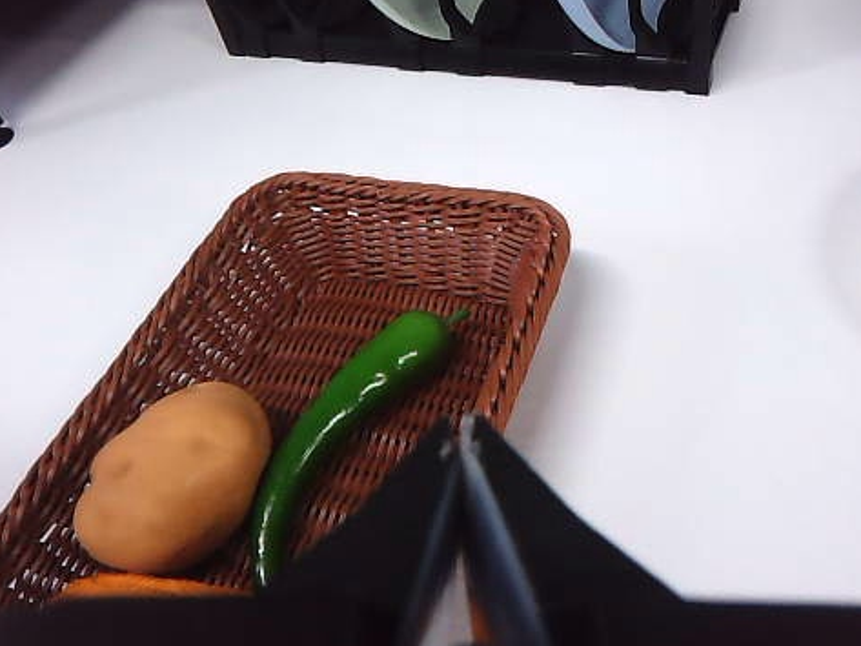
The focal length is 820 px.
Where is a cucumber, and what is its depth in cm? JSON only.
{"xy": [343, 424], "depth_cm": 38.4}
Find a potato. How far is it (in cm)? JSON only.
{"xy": [172, 475], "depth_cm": 34.0}
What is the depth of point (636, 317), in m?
0.447
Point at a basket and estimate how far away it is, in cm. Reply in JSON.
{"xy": [323, 255], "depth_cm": 48.2}
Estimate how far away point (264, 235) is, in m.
0.467
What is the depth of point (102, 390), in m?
0.392
